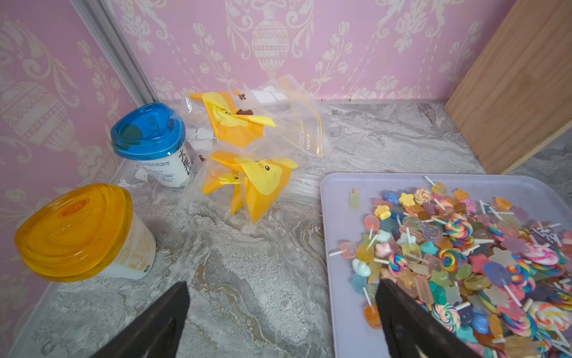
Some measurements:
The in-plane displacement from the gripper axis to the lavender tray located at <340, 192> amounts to 10 centimetres to the right and 9 centimetres down.
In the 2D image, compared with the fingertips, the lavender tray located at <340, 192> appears higher.
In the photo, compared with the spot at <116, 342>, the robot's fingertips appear higher.
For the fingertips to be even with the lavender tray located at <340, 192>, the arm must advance 23 centimetres.
